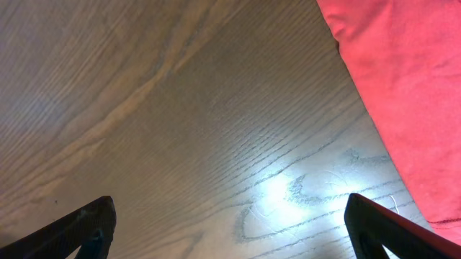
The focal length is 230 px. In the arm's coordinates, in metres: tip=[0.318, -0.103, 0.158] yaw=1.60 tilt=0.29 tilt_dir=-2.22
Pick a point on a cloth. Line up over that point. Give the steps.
Cloth: pixel (397, 36)
Going straight down, the gripper lands at: (265, 123)
Gap right in the picture ≈ 0.111 m
Gap up in the picture ≈ 0.086 m
Picture right, in the arm's axes = (cos(yaw), sin(yaw)) = (cos(1.60), sin(1.60)) = (-0.029, 1.000)
Picture up, in the arm's axes = (-sin(yaw), cos(yaw)) = (-1.000, -0.029)
Move = gap right × picture right + gap up × picture up = 0.111 × (-0.029, 1.000) + 0.086 × (-1.000, -0.029) = (-0.089, 0.109) m
Goal = tip + move = (0.318, -0.103) + (-0.089, 0.109) = (0.229, 0.006) m
Distance to move = √((-0.089)² + 0.109²) = 0.141 m
Already lined up (within 0.02 m)? 0.141 ≥ 0.02, so no
